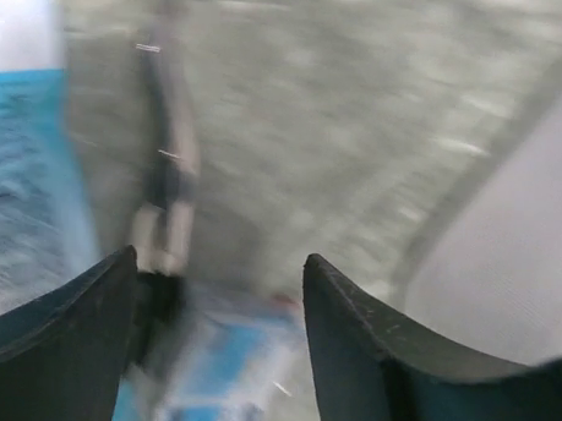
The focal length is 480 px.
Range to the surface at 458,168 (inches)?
9.1
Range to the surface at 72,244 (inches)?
6.4
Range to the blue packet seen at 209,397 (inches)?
7.9
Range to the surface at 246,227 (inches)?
7.6
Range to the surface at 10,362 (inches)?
2.6
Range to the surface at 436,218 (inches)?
9.3
